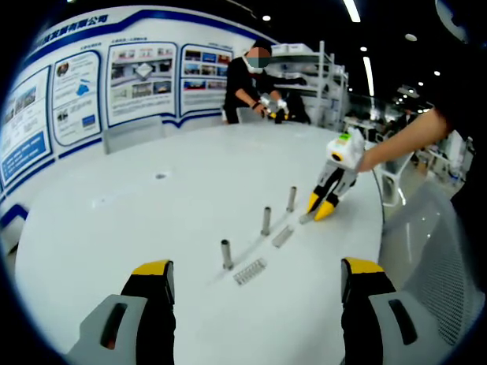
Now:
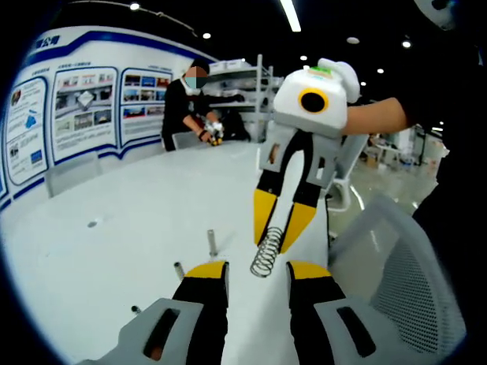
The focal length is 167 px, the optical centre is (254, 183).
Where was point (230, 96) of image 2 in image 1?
[292, 78]
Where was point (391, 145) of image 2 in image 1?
[442, 153]
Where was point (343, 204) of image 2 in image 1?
[392, 200]
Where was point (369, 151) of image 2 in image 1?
[420, 155]
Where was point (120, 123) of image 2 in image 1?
[180, 94]
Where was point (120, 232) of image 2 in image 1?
[192, 184]
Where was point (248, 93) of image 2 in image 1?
[310, 77]
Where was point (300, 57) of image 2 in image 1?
[360, 48]
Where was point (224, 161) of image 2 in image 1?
[288, 138]
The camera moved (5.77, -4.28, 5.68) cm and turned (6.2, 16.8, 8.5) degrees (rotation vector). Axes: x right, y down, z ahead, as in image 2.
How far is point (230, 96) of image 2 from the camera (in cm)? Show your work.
In image 1: (292, 78)
Lens distortion: too large to triangulate
Depth by eye ≈ 222.3 cm
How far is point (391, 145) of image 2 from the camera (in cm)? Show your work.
In image 1: (442, 153)
Lens distortion: too large to triangulate
Depth by eye ≈ 372.3 cm
